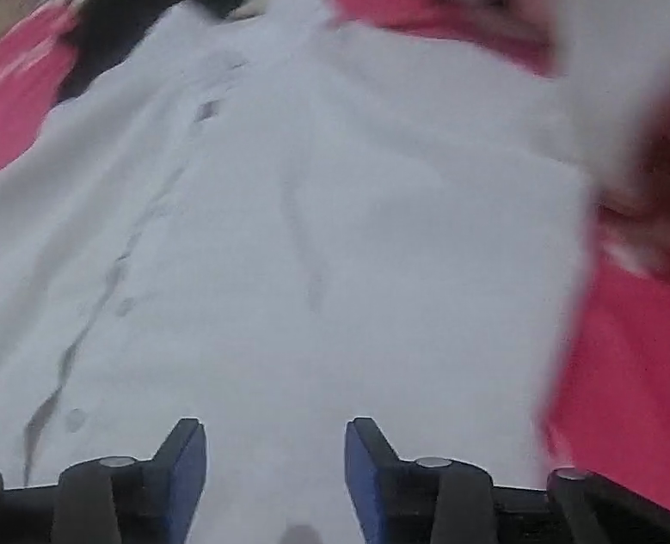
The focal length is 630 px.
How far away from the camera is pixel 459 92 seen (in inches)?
13.44

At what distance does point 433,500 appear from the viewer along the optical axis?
9.5 cm

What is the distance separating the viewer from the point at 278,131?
371 millimetres

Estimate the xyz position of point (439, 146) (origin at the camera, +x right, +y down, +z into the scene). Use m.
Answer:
(0.050, -0.059, 0.296)

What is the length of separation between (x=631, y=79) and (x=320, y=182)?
0.537 ft

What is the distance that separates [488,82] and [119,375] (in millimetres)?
248

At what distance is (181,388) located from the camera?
0.846 ft

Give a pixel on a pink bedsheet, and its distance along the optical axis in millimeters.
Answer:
(668, 423), 188 millimeters

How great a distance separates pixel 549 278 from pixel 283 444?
0.382 ft

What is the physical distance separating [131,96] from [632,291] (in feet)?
1.22

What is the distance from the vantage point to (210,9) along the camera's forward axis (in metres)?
0.54

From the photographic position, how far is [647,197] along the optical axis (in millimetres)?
254

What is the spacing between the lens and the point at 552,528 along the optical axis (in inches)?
3.25

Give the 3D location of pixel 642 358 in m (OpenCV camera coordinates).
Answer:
(0.109, 0.030, 0.207)

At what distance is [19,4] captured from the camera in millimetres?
1130

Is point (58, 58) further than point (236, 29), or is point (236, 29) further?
point (58, 58)

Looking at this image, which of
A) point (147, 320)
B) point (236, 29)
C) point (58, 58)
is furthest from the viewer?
point (58, 58)

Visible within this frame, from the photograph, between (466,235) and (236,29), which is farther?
(236,29)
